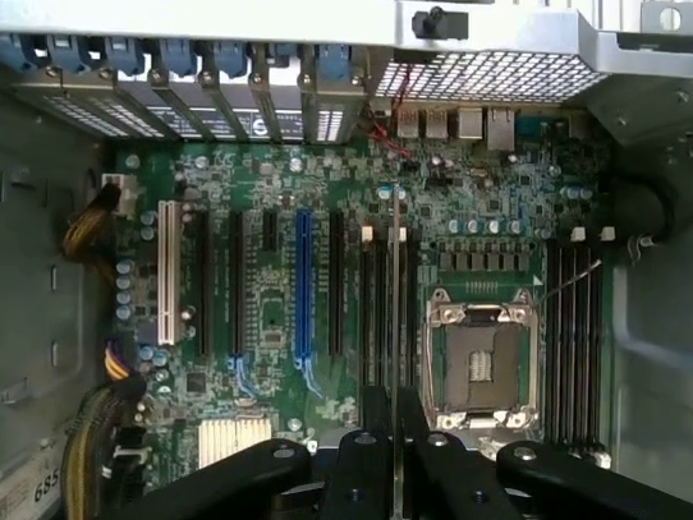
| the spot at pixel (468, 305) distance to camera | 32.4 centimetres. |
| estimated depth of the spot at pixel (194, 36) | 16.5 centimetres. |
| the spot at pixel (307, 344) range from camera | 31.5 centimetres. |
